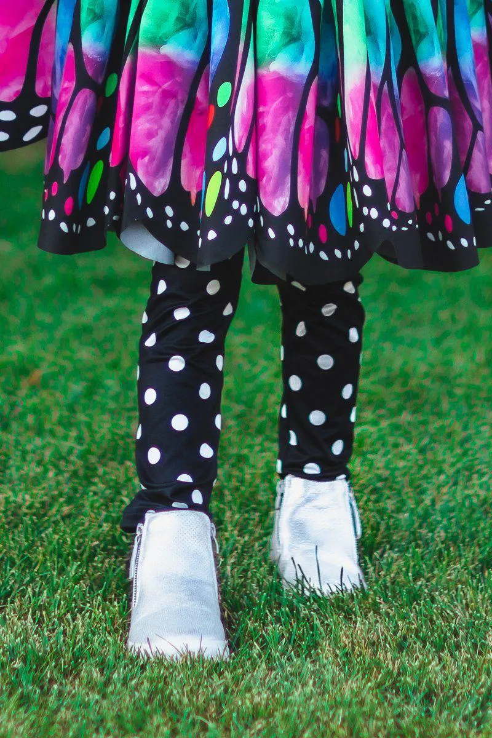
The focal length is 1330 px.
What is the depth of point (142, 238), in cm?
114.5
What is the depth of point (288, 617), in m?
1.21
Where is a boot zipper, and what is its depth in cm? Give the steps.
Pixel: (135, 561)
Edges: (131, 606), (139, 523)
Span in the image = √((139 - 131)² + (606 - 523)²) = 83 px
Real span ≈ 7.5 cm
Distance = focal length · real span / span in the image = 1330 · 7.5 / 83 = 120.2 cm
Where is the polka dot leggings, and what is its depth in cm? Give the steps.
Pixel: (199, 383)
Edges: (137, 440), (363, 310)
Span in the image = √((363 - 137)² + (440 - 310)²) = 261 px
Real span ≈ 23.2 cm
Distance = focal length · real span / span in the image = 1330 · 23.2 / 261 = 118.2 cm
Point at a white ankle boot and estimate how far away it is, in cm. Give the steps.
Pixel: (176, 588)
Edges: (172, 511), (179, 656)
Span in the image = √((179 - 172)² + (656 - 511)²) = 145 px
Real span ≈ 12.5 cm
Distance = focal length · real span / span in the image = 1330 · 12.5 / 145 = 114.7 cm
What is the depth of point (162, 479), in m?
1.17
